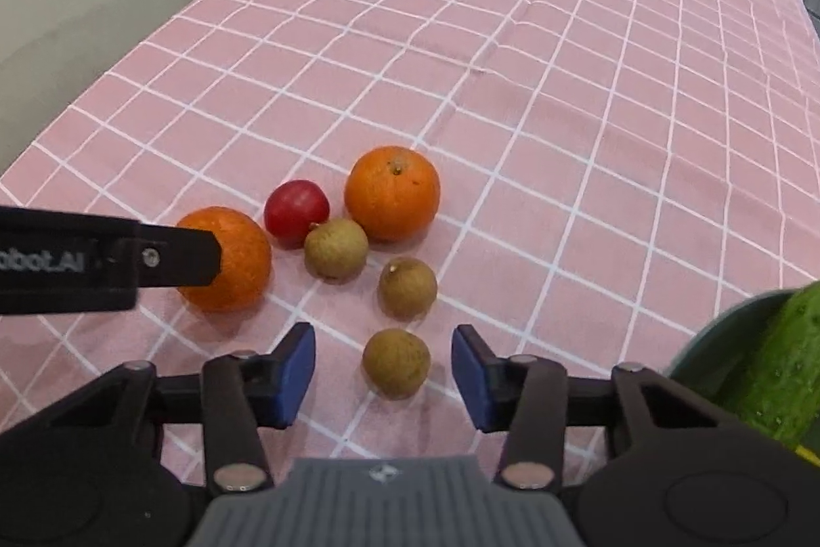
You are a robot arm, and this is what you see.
**Question:** From the camera's view, which of the two is not the rightmost: the green fruit at x=777, y=391 or the yellow fruit at x=398, y=358?
**Answer:** the yellow fruit

**Question:** Which is nearer to bumping into the bottom border of the picture: the yellow fruit at x=398, y=358 or the small red fruit at x=299, y=204?
**Answer:** the yellow fruit

**Question:** Wiping the photo from its left edge toward its right edge, which gets reached sooner, the green fruit at x=777, y=391 or the yellow fruit at x=398, y=358?
**Answer:** the yellow fruit

**Question:** Assuming identical actual sizes, which would cover fewer pixels: the green fruit at x=777, y=391 or the yellow fruit at x=398, y=358?
**Answer:** the yellow fruit

**Question:** If this image were a map with north pointing down, which of the small red fruit at x=299, y=204 or the yellow fruit at x=398, y=358 would lie further north?
**Answer:** the yellow fruit

